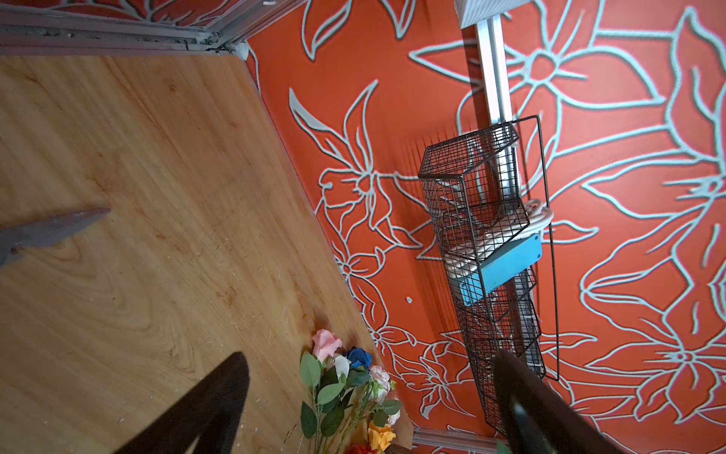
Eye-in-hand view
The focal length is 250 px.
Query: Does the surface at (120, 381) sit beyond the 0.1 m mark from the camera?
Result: Yes
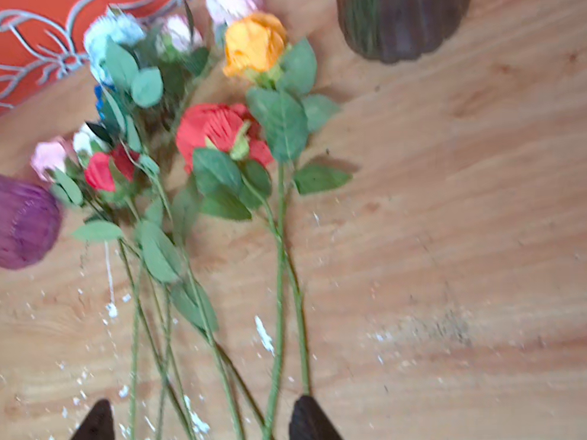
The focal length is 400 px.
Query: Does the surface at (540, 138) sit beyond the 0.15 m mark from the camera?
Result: Yes
